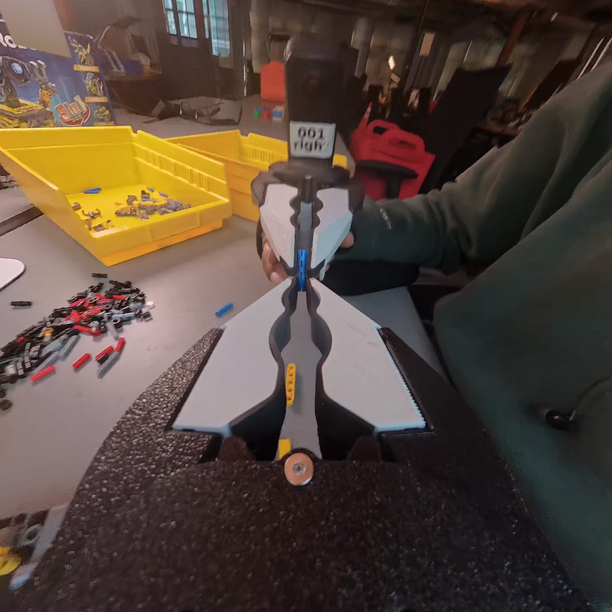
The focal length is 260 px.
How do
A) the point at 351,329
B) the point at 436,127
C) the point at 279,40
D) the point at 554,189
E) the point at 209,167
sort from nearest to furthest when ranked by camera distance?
1. the point at 351,329
2. the point at 554,189
3. the point at 209,167
4. the point at 436,127
5. the point at 279,40

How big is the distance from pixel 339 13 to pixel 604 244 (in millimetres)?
6018

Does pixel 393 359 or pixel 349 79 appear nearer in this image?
pixel 393 359

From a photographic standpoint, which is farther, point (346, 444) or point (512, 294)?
point (512, 294)

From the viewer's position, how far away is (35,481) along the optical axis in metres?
0.169

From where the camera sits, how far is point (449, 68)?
429.0cm

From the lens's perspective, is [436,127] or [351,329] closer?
[351,329]

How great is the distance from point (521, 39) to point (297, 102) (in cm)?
642.6

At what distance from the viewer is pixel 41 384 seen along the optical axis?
0.707 feet

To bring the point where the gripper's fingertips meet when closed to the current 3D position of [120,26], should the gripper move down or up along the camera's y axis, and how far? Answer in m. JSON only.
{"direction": "up", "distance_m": 2.648}

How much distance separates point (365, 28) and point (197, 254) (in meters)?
5.897

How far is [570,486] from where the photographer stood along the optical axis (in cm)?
14.9

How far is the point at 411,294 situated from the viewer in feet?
1.253

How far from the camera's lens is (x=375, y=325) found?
0.323ft

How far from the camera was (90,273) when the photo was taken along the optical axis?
1.063ft

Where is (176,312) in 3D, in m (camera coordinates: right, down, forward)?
(-0.148, 0.008, 0.293)

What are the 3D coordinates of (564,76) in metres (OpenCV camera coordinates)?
(2.542, -2.258, 2.521)

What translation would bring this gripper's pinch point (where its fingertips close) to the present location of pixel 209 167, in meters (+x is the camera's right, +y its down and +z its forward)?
(-0.156, -0.209, 0.261)

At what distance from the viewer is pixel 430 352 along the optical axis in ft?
0.962

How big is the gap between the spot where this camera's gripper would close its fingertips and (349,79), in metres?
5.039

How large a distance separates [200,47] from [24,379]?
206.17 inches

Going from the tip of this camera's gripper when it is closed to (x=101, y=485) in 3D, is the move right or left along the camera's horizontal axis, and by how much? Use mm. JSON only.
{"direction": "left", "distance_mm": 42}

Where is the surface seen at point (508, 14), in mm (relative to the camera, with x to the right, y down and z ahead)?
(3074, -4423, 3896)

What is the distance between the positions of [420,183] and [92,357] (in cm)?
117.6

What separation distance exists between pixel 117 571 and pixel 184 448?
0.069ft

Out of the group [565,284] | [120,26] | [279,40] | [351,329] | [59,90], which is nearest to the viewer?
[351,329]

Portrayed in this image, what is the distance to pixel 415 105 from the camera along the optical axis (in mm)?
3974
